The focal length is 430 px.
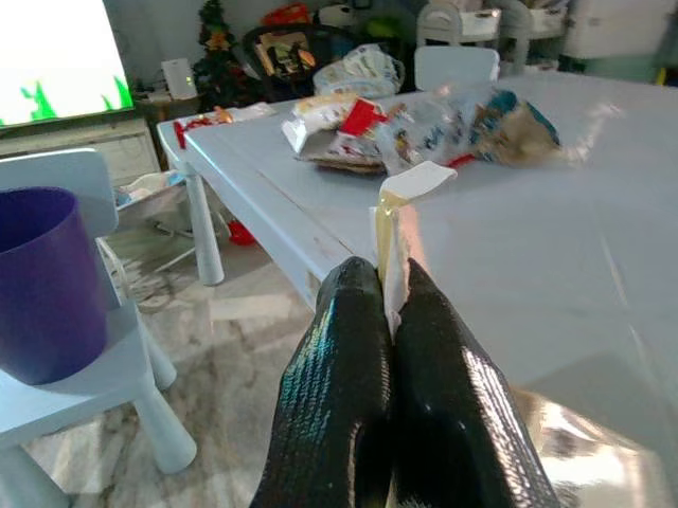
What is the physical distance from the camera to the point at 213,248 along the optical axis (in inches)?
56.85

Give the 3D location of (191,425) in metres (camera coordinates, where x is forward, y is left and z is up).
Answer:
(1.039, 0.350, -0.434)

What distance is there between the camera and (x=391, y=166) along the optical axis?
399 millimetres

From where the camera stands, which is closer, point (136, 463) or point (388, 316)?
point (388, 316)

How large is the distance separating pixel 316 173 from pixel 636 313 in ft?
0.971

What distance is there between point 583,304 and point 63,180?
96.4 cm

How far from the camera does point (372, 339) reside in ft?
0.211

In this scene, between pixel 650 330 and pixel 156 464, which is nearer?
pixel 650 330

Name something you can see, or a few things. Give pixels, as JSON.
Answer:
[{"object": "bright screen", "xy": [53, 64]}]

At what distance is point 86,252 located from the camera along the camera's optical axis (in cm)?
80.7

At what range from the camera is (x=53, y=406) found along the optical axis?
0.787 metres

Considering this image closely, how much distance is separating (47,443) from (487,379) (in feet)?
4.163

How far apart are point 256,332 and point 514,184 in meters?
1.040

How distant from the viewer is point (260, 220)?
37.9 cm

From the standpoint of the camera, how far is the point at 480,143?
424 mm

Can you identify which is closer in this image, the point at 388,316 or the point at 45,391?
the point at 388,316

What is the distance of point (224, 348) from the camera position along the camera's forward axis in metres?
1.249

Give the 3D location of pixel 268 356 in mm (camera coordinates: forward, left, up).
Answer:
(1216, 190, -309)
